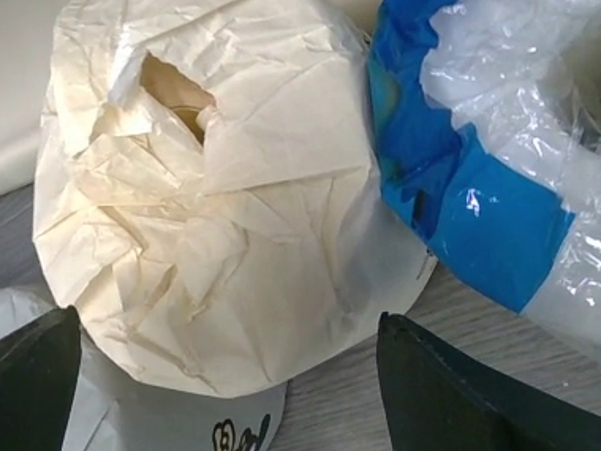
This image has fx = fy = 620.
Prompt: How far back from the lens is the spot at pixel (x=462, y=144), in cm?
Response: 12.9

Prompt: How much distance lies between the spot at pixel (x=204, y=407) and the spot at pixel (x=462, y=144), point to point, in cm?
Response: 12.8

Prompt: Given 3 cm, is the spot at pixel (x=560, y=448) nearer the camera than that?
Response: No.

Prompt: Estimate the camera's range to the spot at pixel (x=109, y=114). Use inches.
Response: 5.9

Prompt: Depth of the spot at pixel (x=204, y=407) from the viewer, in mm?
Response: 207

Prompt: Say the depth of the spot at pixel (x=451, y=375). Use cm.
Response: 10.5

